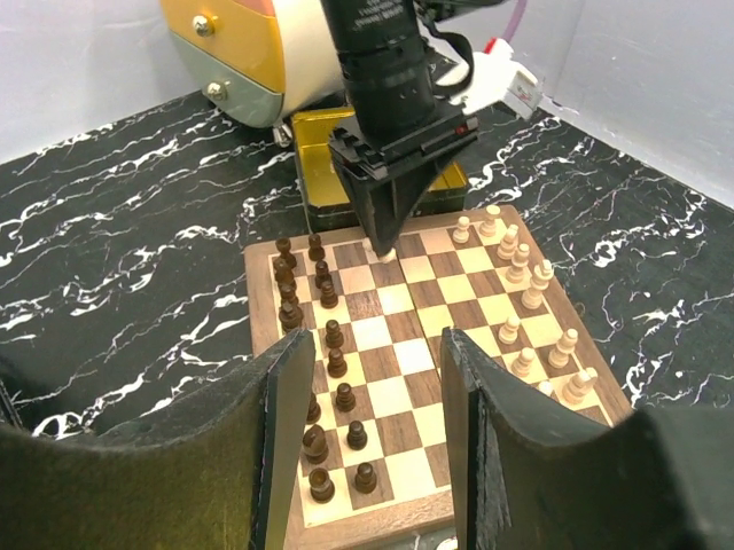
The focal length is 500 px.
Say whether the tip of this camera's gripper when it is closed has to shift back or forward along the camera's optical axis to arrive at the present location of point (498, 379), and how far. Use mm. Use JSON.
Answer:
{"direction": "back", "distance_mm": 50}

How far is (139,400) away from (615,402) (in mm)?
388

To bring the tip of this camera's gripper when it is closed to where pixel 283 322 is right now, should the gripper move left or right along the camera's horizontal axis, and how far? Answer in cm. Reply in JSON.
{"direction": "left", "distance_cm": 7.2}

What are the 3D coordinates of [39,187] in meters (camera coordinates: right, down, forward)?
(-0.375, -0.100, 0.593)

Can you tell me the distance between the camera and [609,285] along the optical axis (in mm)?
492

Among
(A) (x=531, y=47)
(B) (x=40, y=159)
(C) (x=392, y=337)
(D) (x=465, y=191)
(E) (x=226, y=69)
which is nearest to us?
(C) (x=392, y=337)

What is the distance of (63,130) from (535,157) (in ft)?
2.084

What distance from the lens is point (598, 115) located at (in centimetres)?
66.3

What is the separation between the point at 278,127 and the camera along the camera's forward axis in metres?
0.614

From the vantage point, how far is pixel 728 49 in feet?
1.679

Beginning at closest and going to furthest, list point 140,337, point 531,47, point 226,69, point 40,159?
point 140,337
point 226,69
point 40,159
point 531,47

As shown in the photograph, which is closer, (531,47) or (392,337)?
(392,337)

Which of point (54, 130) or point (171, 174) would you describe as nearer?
point (171, 174)

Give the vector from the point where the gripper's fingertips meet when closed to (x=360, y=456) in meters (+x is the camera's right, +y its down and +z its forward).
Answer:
(-0.006, 0.113, 0.213)

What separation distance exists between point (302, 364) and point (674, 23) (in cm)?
62.8

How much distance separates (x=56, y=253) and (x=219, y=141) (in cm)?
23.1

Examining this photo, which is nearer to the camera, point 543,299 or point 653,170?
point 543,299

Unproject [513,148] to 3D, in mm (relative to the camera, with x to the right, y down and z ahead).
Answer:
(192, -166, 641)

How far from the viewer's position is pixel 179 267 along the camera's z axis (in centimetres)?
51.4

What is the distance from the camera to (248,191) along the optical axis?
58.6cm

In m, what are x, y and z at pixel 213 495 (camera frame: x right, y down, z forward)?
(-0.021, 0.031, 0.070)

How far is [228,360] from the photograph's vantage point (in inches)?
17.49

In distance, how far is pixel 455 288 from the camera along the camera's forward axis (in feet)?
1.510

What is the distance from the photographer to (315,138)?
2.040 ft

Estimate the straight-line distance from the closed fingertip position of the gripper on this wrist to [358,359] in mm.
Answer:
270

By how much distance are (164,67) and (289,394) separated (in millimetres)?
751
